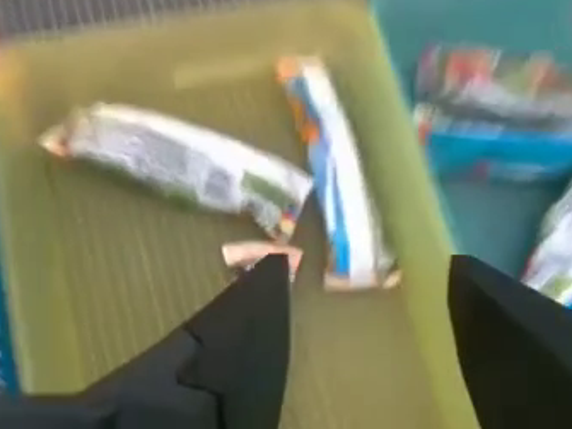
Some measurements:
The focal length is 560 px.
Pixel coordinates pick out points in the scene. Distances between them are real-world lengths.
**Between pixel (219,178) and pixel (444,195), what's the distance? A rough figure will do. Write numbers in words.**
thirteen centimetres

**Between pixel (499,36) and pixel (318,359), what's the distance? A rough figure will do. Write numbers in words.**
twenty-three centimetres

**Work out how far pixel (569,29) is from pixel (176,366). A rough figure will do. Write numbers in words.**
thirty-eight centimetres

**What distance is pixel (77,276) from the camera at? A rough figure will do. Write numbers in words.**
twenty-nine centimetres

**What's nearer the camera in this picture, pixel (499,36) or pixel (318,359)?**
pixel (318,359)

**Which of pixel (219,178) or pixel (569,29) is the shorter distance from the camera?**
pixel (219,178)

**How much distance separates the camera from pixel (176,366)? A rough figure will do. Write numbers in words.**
six centimetres

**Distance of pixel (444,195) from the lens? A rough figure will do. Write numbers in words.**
thirty-two centimetres

